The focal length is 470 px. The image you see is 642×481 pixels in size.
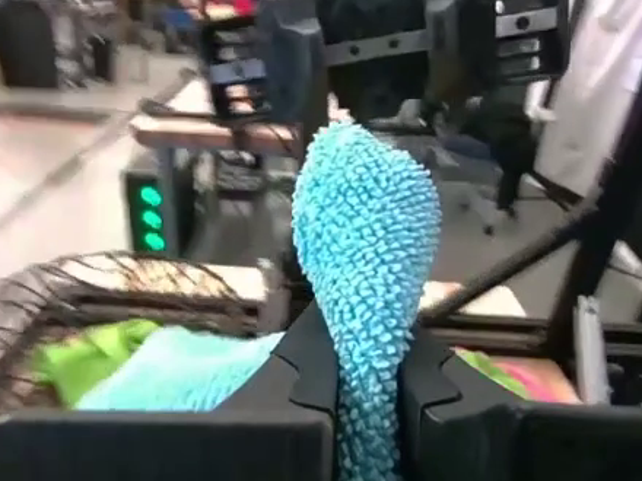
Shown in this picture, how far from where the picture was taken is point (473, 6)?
21.8cm

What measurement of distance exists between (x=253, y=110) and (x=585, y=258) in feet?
1.715

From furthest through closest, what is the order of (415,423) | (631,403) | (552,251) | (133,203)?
(133,203), (631,403), (552,251), (415,423)

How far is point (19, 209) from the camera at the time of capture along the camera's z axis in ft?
9.253

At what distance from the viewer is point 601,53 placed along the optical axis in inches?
121.86

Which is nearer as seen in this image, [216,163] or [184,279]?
[184,279]

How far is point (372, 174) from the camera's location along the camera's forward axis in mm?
90

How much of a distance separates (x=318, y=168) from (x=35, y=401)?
0.570 meters

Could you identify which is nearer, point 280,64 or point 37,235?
point 280,64

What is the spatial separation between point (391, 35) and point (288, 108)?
0.210 ft

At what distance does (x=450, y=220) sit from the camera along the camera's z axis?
3.167 metres

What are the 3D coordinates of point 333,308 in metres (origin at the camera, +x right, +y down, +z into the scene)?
(0.002, 0.012, 0.085)

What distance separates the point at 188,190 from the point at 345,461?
2.234m

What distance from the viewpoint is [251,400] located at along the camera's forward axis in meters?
0.061

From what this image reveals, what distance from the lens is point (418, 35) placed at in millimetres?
238

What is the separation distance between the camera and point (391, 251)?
0.085 metres

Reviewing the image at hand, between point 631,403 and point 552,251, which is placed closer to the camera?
point 552,251

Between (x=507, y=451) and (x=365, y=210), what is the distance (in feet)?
0.175

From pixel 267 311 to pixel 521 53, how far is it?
0.512m

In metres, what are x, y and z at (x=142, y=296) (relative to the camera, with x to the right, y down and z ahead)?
(-0.260, 0.082, 0.678)

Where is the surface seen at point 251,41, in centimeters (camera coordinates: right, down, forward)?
(-3.7, -10.5, 24.6)

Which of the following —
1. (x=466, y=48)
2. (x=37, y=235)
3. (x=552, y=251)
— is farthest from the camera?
(x=37, y=235)

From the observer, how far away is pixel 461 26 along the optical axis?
219mm
